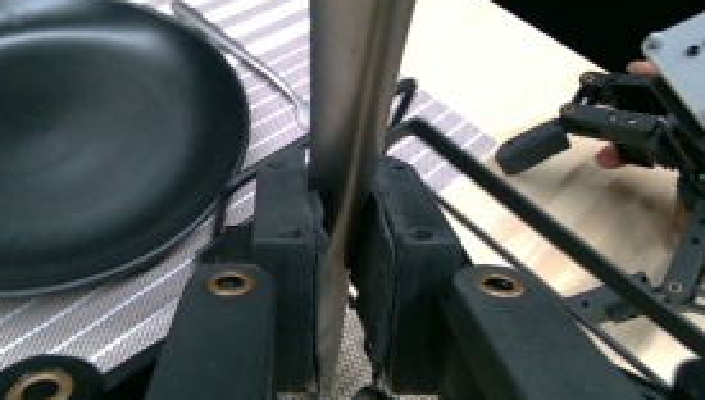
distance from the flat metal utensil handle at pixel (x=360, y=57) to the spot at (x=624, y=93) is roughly 28.4 centimeters
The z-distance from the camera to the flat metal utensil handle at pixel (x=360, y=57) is 7.2 centimeters.
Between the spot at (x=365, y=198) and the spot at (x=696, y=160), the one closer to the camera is the spot at (x=365, y=198).
